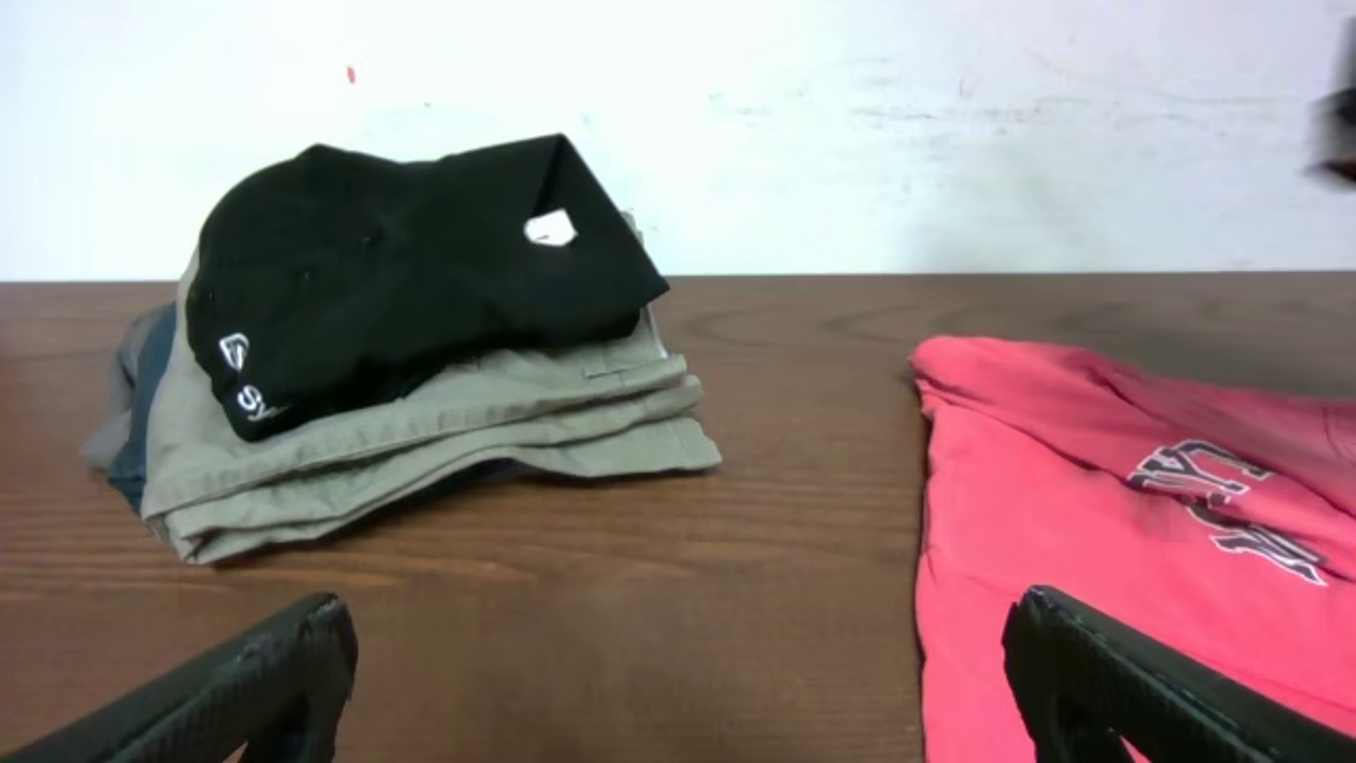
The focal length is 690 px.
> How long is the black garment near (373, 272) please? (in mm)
228 millimetres
